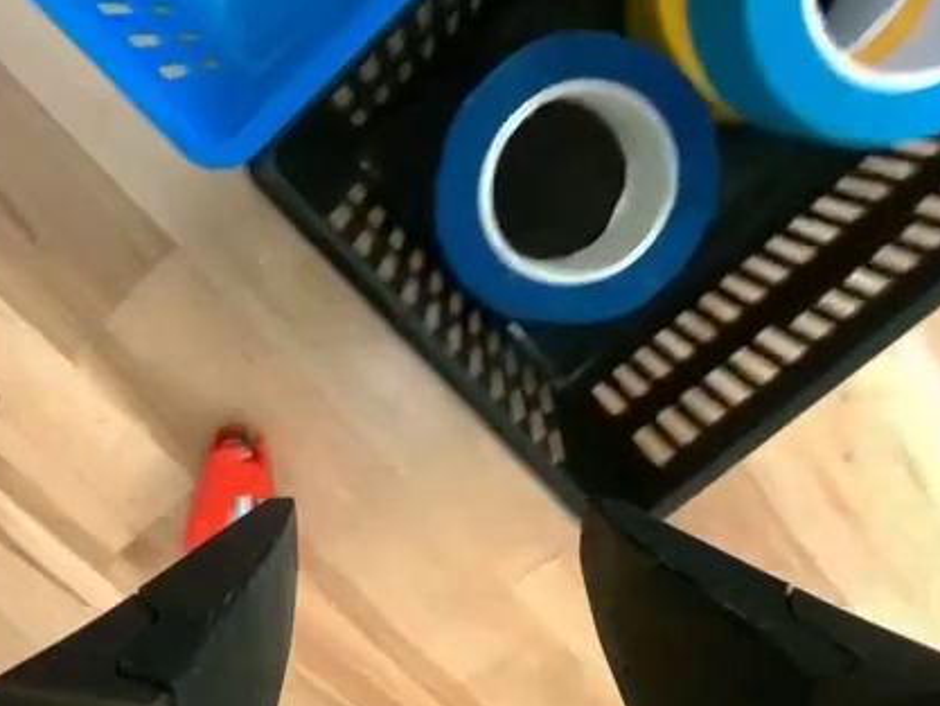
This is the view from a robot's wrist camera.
Prompt: TCP to the black bin at [433, 310], side/vertical/depth components? [mm] No need to be exact.
Response: 0 mm to the left, then 20 mm up, then 50 mm forward

Prompt: How much more must the gripper move forward for its fingers to be level with the small red stapler at [228, 483]? [mm] No need to be exact.
Response: 74 mm

Prompt: what sideways move puts the gripper in line with the small red stapler at [228, 483]? [mm] No need to be exact.
Response: 51 mm to the left

